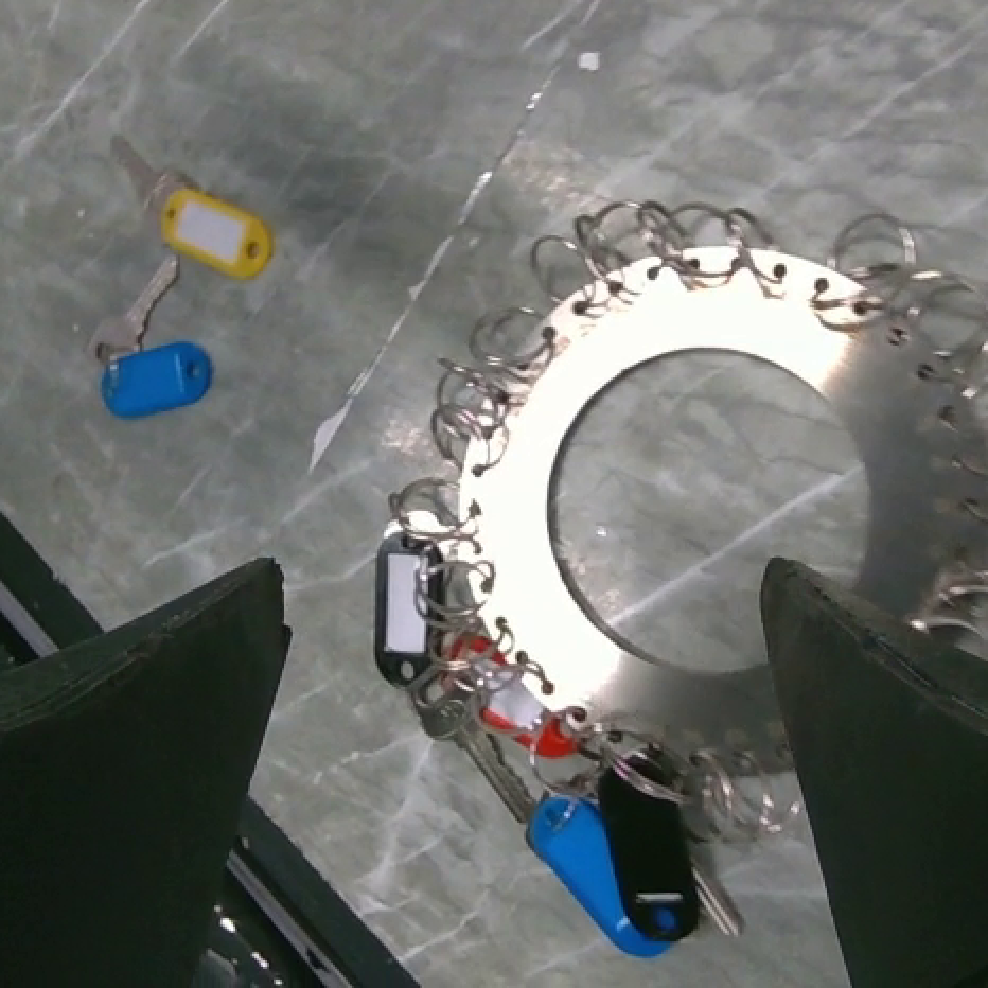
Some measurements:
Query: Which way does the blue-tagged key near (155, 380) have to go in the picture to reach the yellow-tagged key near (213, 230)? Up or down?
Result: Up.
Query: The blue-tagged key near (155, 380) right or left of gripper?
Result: Left.
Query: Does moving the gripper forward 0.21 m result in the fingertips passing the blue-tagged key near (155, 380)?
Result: Yes.
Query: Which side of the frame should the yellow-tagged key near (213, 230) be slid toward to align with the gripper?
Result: Right.
